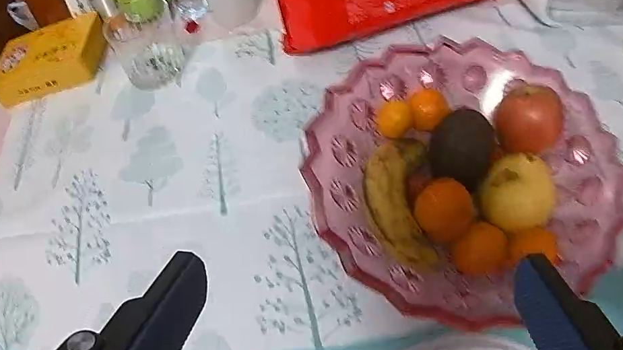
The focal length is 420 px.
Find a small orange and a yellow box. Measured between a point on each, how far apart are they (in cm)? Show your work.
Small orange: at (445, 213), depth ≈ 29.1 cm
Yellow box: at (56, 58), depth ≈ 43.6 cm
Gap in the image plane ≈ 48.9 cm
Depth gap = 43.6 − 29.1 = 14.5 cm
Straight-line distance = √(gap in the image plane² + depth gap²) = √(48.9² + 14.5²) = 51.0 cm
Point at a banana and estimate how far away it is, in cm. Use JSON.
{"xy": [392, 161], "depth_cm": 33.6}
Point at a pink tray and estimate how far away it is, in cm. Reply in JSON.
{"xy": [471, 73], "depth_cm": 40.4}
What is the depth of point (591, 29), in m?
0.52
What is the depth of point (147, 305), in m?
0.08
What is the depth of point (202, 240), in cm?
35.0
